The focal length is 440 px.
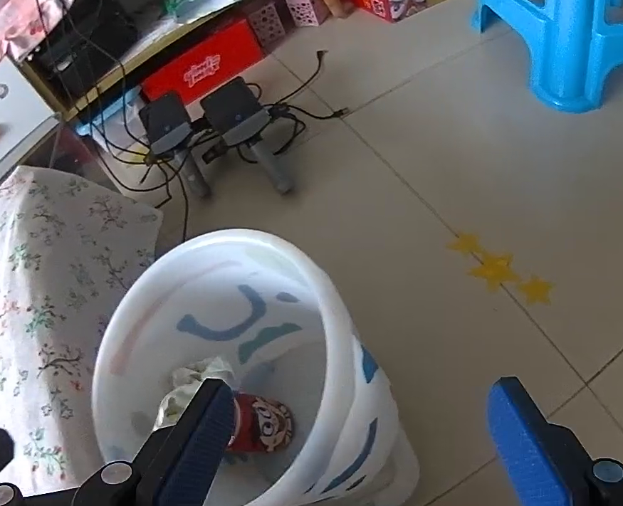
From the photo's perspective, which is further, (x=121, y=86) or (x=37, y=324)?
(x=121, y=86)

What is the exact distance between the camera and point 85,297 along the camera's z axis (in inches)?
14.76

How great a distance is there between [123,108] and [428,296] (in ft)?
2.489

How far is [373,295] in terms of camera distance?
1.880ft

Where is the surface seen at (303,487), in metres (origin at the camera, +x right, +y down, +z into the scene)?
(-0.006, 0.112, 0.190)

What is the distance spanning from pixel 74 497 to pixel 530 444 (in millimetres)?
93

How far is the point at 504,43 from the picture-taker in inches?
29.81

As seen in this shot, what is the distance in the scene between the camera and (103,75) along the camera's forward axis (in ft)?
2.533

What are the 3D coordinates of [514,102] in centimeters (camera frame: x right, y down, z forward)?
(34.2, -26.4, 66.8)

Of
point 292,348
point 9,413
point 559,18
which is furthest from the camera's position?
point 559,18

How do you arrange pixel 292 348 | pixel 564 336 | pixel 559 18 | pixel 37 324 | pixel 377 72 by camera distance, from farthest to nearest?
pixel 377 72, pixel 559 18, pixel 564 336, pixel 292 348, pixel 37 324

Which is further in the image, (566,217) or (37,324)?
(566,217)

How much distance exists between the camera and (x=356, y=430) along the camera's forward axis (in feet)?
0.811

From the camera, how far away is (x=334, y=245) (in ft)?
2.082

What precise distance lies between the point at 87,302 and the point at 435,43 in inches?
31.52

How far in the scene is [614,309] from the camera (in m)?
0.449

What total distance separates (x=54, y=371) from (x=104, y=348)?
4.7cm

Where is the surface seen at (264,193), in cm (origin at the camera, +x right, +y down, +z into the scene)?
(-8.0, -9.9, 73.5)

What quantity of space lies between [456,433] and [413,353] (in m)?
0.113

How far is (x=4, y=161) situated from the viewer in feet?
2.421

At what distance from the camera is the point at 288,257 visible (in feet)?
0.833

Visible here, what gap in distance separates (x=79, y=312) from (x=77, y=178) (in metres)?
0.236

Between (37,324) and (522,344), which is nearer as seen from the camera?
(37,324)
